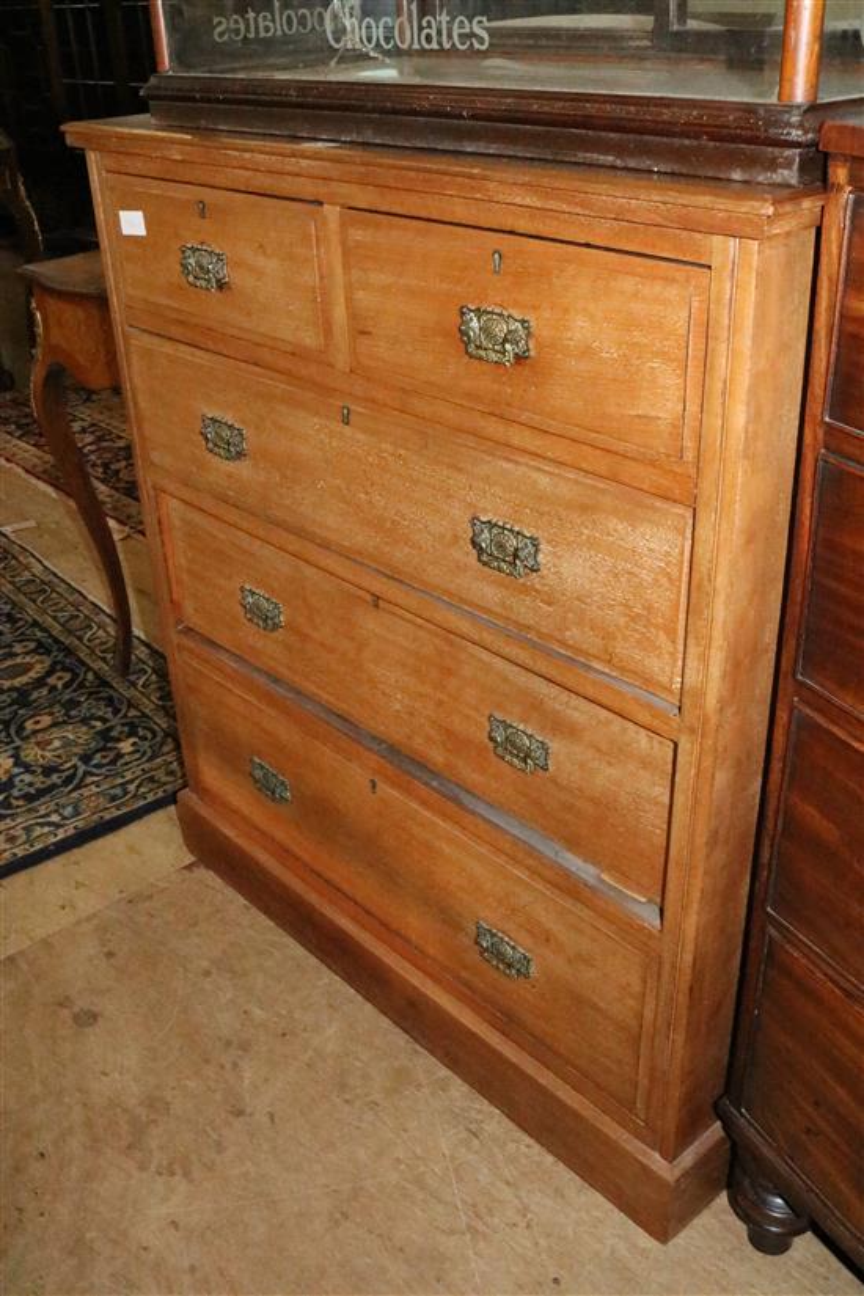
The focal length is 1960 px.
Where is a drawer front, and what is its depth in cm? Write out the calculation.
Pixel: (439, 511)
Endpoints: (137, 388), (684, 615)
Size in the image = √((684 - 137)² + (615 - 388)²) = 592 px
Actual size ≈ 65.3 cm
Depth = focal length × actual size / size in the image = 1960 × 65.3 / 592 = 216.2 cm
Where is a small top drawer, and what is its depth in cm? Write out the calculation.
Pixel: (533, 329)
Endpoints: (347, 275), (699, 379)
Size in the image = √((699 - 347)² + (379 - 275)²) = 367 px
Actual size ≈ 36.7 cm
Depth = focal length × actual size / size in the image = 1960 × 36.7 / 367 = 196.0 cm
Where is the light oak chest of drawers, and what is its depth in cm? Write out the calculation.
Pixel: (478, 591)
Endpoints: (368, 151), (658, 1235)
Size in the image = √((658 - 368)² + (1235 - 151)²) = 1122 px
Actual size ≈ 126.3 cm
Depth = focal length × actual size / size in the image = 1960 × 126.3 / 1122 = 220.6 cm
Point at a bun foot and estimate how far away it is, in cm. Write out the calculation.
Pixel: (764, 1211)
Endpoints: (734, 1171), (789, 1246)
Size in the image = √((789 - 734)² + (1246 - 1171)²) = 93 px
Actual size ≈ 10.8 cm
Depth = focal length × actual size / size in the image = 1960 × 10.8 / 93 = 227.6 cm
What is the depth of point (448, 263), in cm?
202.2
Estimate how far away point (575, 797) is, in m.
2.161
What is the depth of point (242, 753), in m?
2.755
